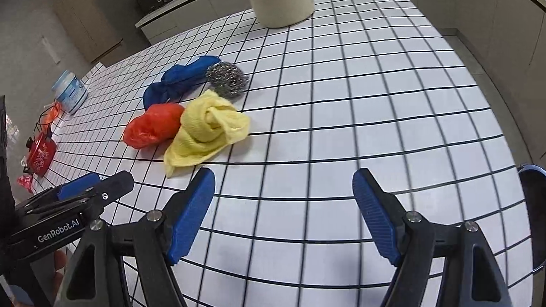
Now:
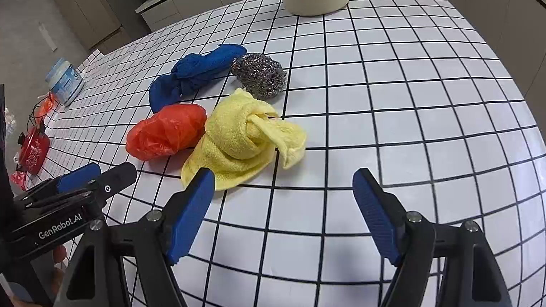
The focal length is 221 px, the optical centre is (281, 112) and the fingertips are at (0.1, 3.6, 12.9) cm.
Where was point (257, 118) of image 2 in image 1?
[213, 109]
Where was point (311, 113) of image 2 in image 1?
[263, 107]
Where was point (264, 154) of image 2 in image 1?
[221, 137]
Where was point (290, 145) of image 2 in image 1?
[231, 125]
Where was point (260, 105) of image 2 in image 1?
[217, 99]
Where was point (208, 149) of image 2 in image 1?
[181, 134]
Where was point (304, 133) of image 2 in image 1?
[246, 118]
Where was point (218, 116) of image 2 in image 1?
[188, 109]
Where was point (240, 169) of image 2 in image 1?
[204, 149]
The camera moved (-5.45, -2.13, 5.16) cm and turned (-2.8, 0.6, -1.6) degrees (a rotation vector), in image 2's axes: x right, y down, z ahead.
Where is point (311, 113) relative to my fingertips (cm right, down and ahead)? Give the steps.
Match in image 1: (263, 107)
Lens distortion: small
With the camera's turn undone = (263, 107) rotated by (2.8, -0.6, 1.6) degrees = (261, 96)
Parallax in x = 261 − 311 = -50 px
Pixels from centre = 261 − 281 = -20 px
Depth = (focal length × move right − pixels from centre × move ahead) / parallax = (221 × (-5.45) − (-20) × 5.16) / (-50) = (-1204.45 − (-103.2)) / (-50) = -1101.25 / (-50) = 22.0 cm
Right of the camera = (x − centre x) × depth / focal length = (311 − 281) × 22.0 / 221 = 3.0 cm
Down from the camera = (y − centre y) × depth / focal length = (113 − 112) × 22.0 / 221 = 0.1 cm
From the fingertips = (right, down, depth) − fingertips = (3.0, 0.1, 22.0) − (0.1, 3.6, 12.9) = (2.9, -3.5, 9.1) cm
Between the fingers? no
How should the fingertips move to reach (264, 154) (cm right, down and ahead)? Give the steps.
Match in image 1: (221, 137)
Lens distortion: small
With the camera's turn undone = (221, 137) rotated by (2.8, -0.6, 1.6) degrees = (218, 124)
Parallax in x = 218 − 264 = -46 px
Pixels from centre = 218 − 281 = -63 px
Depth = (focal length × move right − pixels from centre × move ahead) / parallax = (221 × (-5.45) − (-63) × 5.16) / (-46) = (-1204.45 − (-325.08)) / (-46) = -879.37 / (-46) = 19.1 cm
Right of the camera = (x − centre x) × depth / focal length = (264 − 281) × 19.1 / 221 = -1.5 cm
Down from the camera = (y − centre y) × depth / focal length = (154 − 112) × 19.1 / 221 = 3.6 cm
From the fingertips = (right, down, depth) − fingertips = (-1.5, 3.6, 19.1) − (0.1, 3.6, 12.9) = (-1.6, 0.0, 6.2) cm
Between the fingers? no
